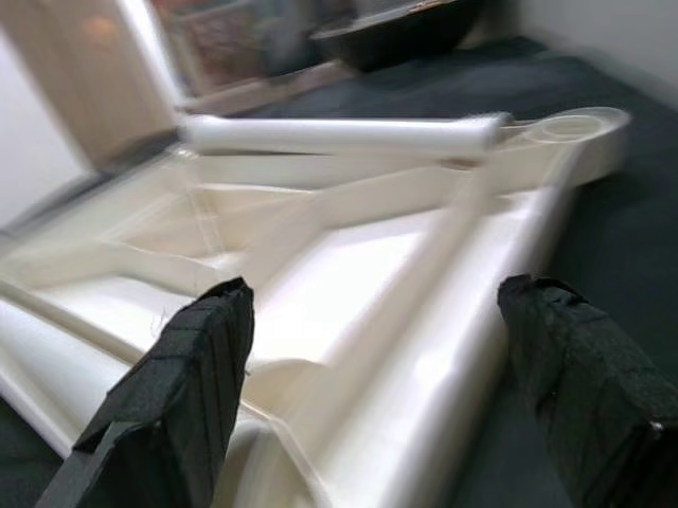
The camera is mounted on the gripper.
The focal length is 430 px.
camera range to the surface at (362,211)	11 inches
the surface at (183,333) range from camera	3 inches
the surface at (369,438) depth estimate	6 inches
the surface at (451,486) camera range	6 inches
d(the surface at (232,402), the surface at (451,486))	4 inches
